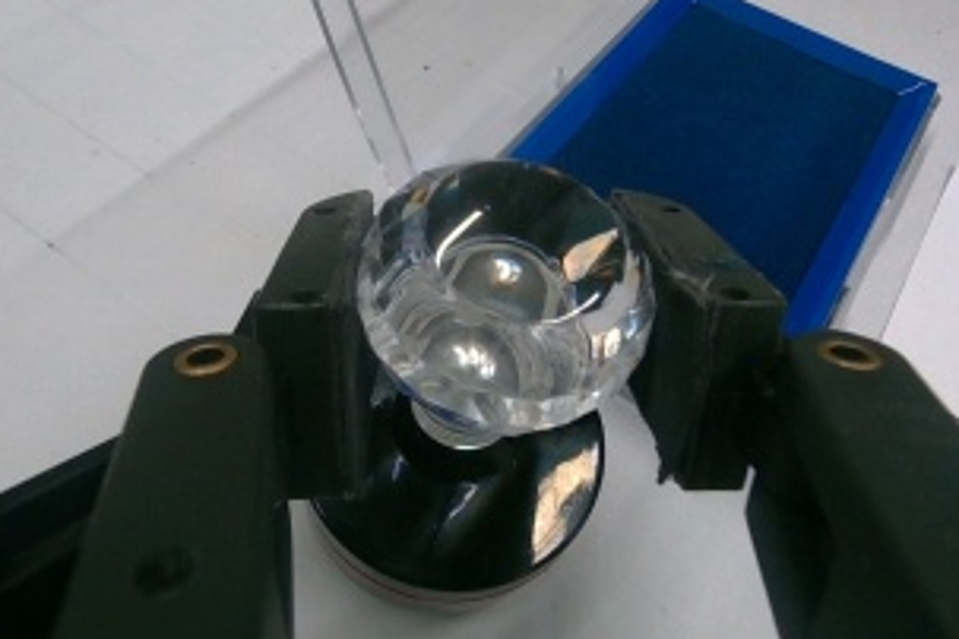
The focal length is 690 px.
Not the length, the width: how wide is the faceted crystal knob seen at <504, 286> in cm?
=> 4.0cm
